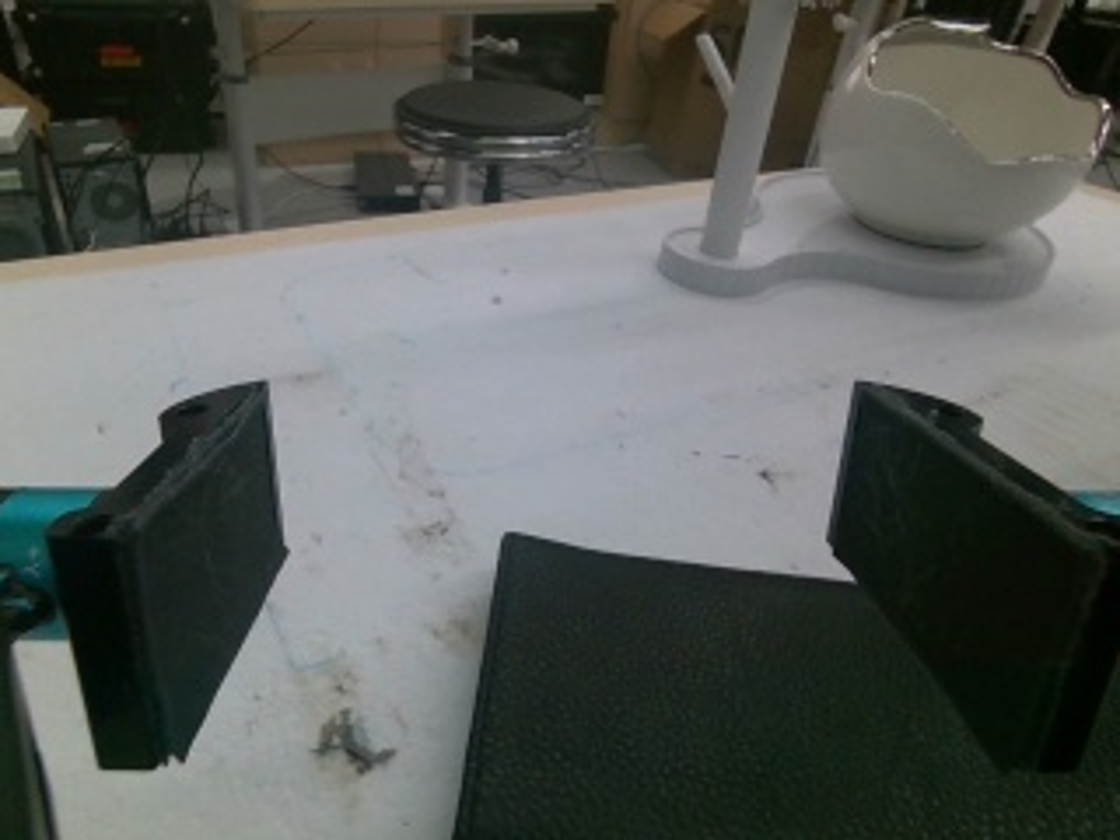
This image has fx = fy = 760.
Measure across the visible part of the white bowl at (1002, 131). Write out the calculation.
True size ≈ 12.6 cm
Opposite edges: (842, 84), (1065, 195)
Size in pixels = √((1065 − 842)² + (195 − 84)²) = 249 px
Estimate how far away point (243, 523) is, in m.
0.089
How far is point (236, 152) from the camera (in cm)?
170.7
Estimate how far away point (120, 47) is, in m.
2.383
